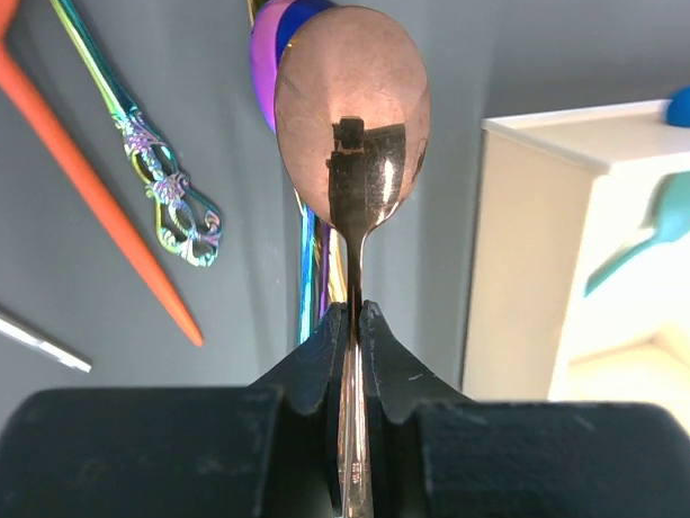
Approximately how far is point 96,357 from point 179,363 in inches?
1.38

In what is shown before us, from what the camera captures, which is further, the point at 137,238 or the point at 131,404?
the point at 137,238

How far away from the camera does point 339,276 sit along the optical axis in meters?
0.20

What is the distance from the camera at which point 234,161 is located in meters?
0.17

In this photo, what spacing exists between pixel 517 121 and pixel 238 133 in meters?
0.12

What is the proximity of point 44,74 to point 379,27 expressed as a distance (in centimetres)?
11.1

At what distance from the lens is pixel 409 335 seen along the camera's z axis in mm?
236

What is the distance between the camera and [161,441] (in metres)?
0.03

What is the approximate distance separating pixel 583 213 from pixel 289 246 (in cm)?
11.5

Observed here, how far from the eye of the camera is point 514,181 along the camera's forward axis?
0.590 ft

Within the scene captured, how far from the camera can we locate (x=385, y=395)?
7.3 centimetres

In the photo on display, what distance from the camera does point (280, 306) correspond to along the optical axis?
20.7 centimetres

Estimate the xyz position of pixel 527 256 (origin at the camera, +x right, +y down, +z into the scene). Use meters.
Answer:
(0.076, -0.001, 0.181)

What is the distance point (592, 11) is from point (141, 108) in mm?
182

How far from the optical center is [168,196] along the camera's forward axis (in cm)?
16.7

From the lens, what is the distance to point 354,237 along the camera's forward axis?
0.389ft

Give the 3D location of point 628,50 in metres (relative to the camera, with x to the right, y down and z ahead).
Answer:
(0.126, -0.093, 0.190)

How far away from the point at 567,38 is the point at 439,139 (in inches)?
2.65

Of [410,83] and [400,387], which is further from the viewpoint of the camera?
[410,83]

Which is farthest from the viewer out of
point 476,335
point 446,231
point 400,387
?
point 476,335

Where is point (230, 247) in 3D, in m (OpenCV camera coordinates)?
(-0.048, -0.005, 0.186)

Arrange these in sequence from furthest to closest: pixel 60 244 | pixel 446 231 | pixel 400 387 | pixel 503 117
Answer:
pixel 446 231 → pixel 503 117 → pixel 60 244 → pixel 400 387

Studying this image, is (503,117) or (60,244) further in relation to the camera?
(503,117)
